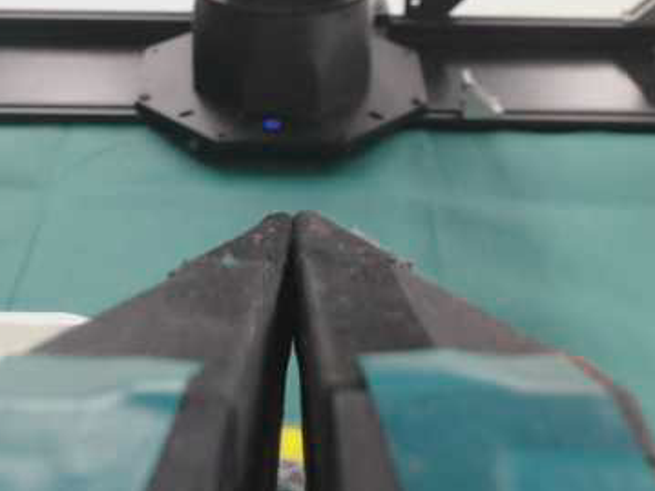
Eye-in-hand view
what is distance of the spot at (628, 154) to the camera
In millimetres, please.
Approximately 810 mm.
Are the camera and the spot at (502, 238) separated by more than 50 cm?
Yes.
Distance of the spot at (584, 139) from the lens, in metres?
Approximately 0.827 m.
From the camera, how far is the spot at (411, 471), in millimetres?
Approximately 89 mm.
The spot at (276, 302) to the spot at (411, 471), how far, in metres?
Approximately 0.054 m.
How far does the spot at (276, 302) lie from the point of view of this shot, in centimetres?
Approximately 14.1 cm.
